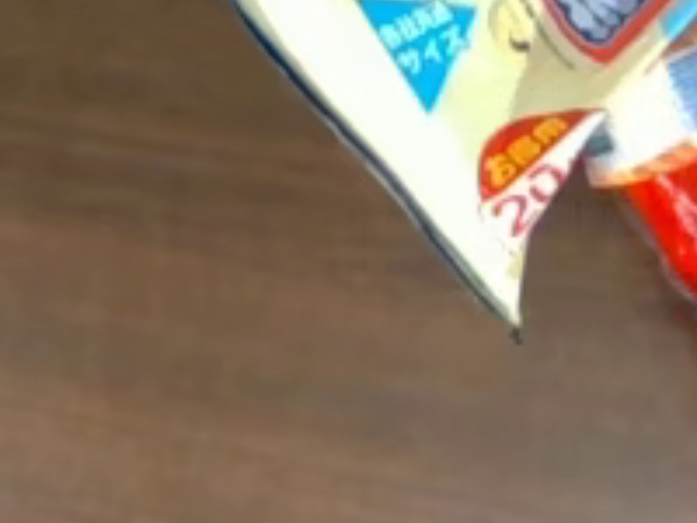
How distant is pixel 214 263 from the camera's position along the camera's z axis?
0.34m

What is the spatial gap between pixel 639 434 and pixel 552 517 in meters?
0.04

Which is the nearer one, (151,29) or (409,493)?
(151,29)

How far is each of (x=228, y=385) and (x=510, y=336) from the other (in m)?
0.09

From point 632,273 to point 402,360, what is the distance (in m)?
0.07

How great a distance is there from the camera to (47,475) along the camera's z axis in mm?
339

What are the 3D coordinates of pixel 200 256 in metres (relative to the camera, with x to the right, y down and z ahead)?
(-0.045, -0.002, 0.334)

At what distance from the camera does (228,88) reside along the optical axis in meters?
0.33

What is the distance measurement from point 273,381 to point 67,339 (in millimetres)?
63

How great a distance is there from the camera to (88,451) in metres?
0.34

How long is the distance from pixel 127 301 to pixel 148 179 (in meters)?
0.04

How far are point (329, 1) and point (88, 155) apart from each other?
98 mm

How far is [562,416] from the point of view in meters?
0.35

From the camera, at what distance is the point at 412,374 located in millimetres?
345

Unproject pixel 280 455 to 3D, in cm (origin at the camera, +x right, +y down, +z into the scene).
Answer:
(-2.1, 5.7, 34.4)

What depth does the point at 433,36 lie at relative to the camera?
0.27 meters

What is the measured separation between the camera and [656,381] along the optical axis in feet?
1.15

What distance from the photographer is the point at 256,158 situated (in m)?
0.33

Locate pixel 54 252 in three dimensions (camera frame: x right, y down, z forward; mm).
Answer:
(-88, -3, 330)
